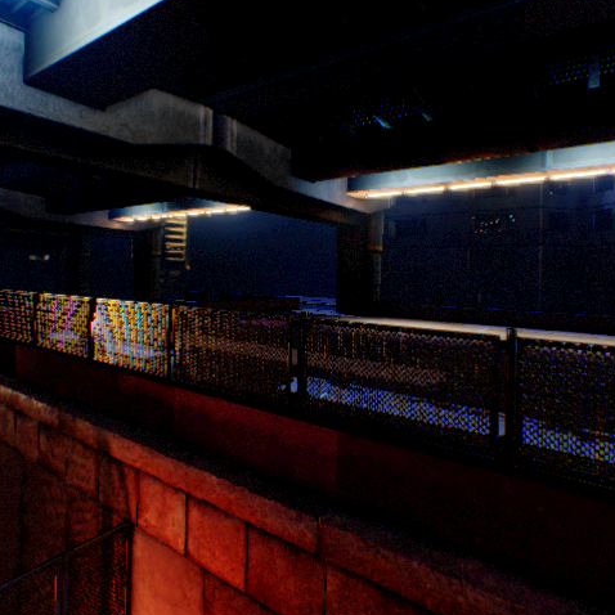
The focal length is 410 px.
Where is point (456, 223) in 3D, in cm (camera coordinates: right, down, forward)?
(1316, -758, 3541)

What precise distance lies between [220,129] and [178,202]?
18509 millimetres

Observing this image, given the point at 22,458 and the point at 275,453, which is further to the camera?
the point at 22,458

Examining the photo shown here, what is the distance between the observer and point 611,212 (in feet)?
96.1

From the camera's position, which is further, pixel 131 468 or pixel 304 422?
pixel 131 468

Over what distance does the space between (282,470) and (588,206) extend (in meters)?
35.7

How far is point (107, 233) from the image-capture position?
133 ft

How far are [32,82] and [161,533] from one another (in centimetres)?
1135

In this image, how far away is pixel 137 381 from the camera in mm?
7358

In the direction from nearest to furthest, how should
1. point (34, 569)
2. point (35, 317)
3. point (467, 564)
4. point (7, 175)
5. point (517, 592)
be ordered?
point (517, 592) < point (467, 564) < point (34, 569) < point (35, 317) < point (7, 175)

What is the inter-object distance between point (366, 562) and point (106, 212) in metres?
41.2

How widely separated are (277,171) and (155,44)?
1044 cm

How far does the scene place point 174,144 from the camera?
14256mm

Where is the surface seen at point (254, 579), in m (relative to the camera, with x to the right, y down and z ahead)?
(-0.67, 3.41, 5.60)

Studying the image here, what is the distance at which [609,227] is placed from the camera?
30238 mm

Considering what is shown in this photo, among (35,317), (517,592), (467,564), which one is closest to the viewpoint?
(517,592)

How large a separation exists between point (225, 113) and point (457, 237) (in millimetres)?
24915

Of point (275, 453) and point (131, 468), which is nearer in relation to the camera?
point (275, 453)

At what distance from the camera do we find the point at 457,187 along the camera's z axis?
21083mm

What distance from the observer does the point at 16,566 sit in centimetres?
1010

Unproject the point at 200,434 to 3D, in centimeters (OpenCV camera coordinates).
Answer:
(-160, 186, 643)

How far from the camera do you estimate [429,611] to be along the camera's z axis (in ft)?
13.9

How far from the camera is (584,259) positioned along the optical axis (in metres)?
31.9
